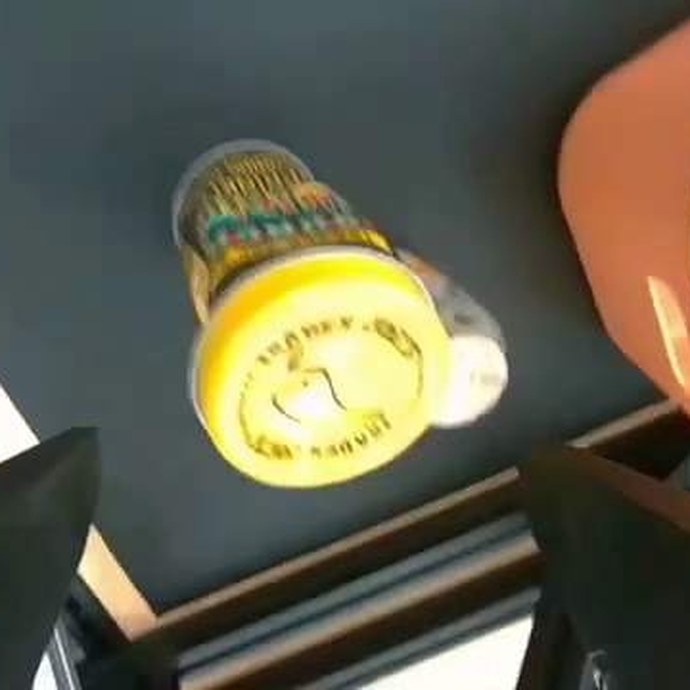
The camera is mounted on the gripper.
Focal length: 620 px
(1) Suppose one were moved onto the camera's line of sight to the other, both keeping their distances. Which of the tiny pale-topped jar @ (470,374) or the yellow lid @ (315,374) would be blocked?
Solution: the tiny pale-topped jar
(2) Cropping steadily from the right border, which object starts losing pixels first: the yellow lid @ (315,374) or the tiny pale-topped jar @ (470,374)?
Solution: the tiny pale-topped jar
(3) Which side of the yellow lid @ (315,374), right or left in the image, would need padding to protect it from a sideways knock against the tiny pale-topped jar @ (470,374)?
Solution: right
